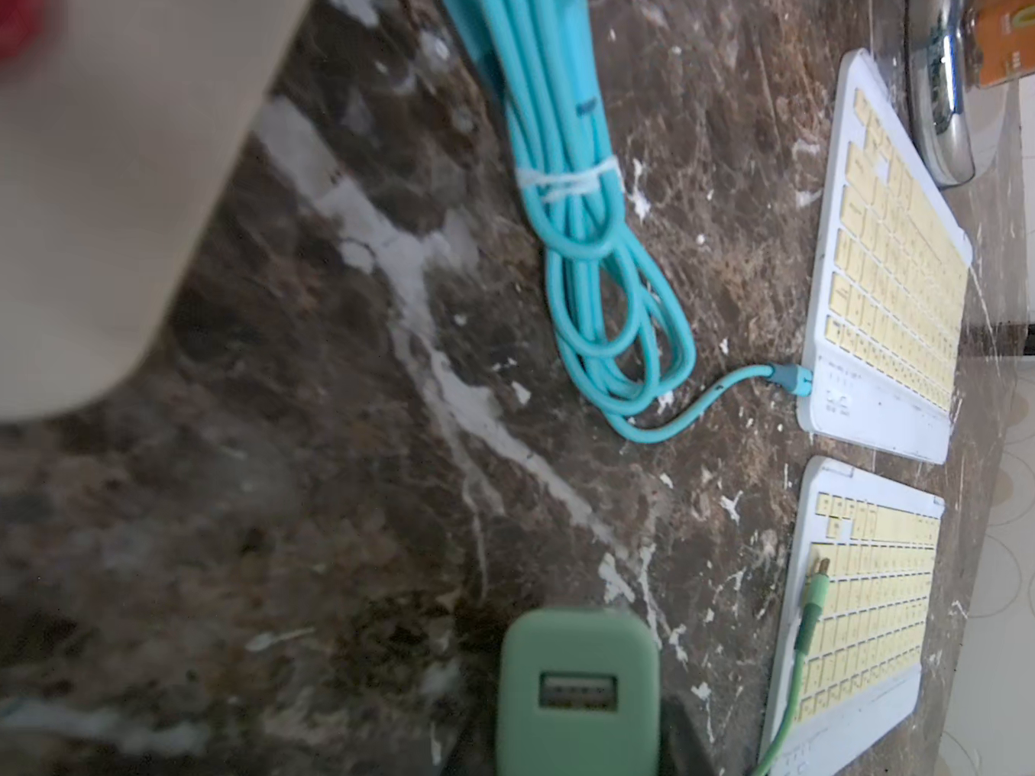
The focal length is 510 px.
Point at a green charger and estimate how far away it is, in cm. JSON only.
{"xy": [576, 748], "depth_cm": 7.8}
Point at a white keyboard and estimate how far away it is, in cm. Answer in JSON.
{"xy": [866, 522], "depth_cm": 26.9}
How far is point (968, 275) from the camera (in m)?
0.400
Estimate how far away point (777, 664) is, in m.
0.218
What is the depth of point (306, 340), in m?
0.085
